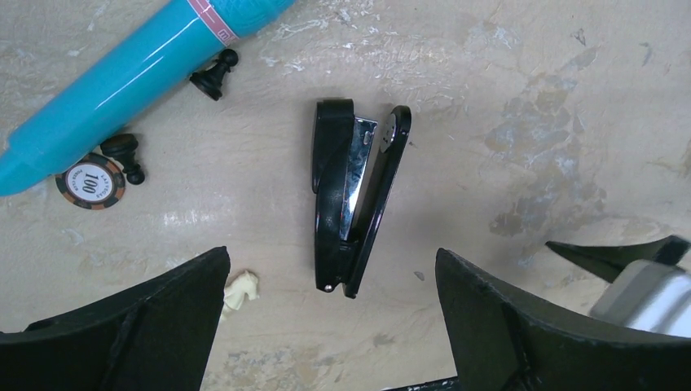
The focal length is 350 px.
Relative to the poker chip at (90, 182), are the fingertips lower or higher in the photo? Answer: lower
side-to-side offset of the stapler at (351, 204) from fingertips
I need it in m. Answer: 0.009m to the right
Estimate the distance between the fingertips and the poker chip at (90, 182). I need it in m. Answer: approx. 0.190m
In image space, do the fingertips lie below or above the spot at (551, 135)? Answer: below
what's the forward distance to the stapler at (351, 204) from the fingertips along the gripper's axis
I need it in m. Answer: approx. 0.088m
